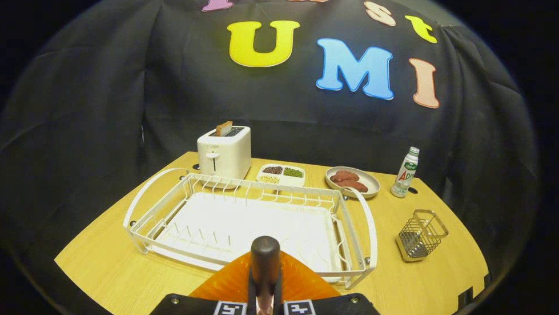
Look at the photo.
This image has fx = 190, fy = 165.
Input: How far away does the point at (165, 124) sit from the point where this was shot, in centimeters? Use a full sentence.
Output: Measured from the camera, the point at (165, 124) is 82.4 centimeters away.
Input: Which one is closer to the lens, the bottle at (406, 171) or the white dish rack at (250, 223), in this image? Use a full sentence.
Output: The nearer to the camera, of the bottle at (406, 171) and the white dish rack at (250, 223), is the white dish rack.
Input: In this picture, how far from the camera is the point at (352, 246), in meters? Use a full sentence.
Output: Measured from the camera, the point at (352, 246) is 0.329 meters away.
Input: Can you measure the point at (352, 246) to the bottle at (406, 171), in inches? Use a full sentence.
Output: The real-world distance between the point at (352, 246) and the bottle at (406, 171) is approximately 15.3 inches.
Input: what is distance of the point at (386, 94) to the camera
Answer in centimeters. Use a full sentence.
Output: In camera coordinates, the point at (386, 94) has a depth of 72.2 centimeters.
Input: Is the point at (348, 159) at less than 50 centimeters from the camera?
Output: No.
